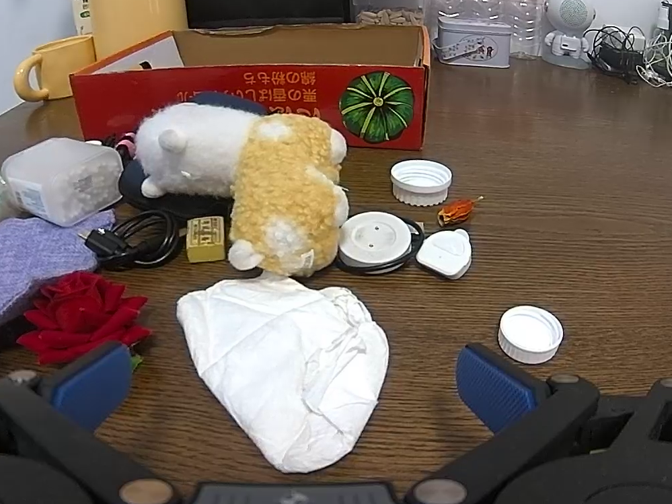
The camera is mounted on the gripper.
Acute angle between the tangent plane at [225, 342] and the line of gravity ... 81 degrees
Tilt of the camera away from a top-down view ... 56 degrees
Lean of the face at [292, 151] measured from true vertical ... 72 degrees
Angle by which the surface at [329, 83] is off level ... 88 degrees
